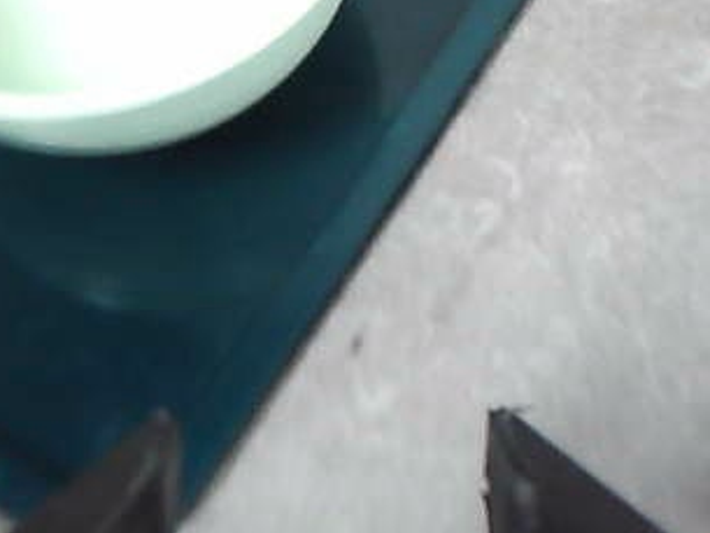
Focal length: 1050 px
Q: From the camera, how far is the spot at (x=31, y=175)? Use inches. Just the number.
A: 10.6
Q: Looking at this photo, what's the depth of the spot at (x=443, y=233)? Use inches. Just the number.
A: 10.3
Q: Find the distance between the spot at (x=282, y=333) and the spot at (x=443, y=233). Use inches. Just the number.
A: 1.9
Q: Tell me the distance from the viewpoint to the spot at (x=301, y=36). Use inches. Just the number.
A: 8.9
